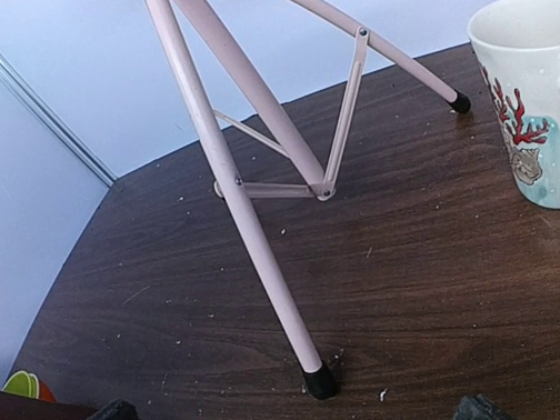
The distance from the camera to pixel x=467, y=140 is 0.33 m.
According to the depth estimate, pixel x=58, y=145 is 0.82 m from the camera.
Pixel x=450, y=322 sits 0.23 m from the camera.
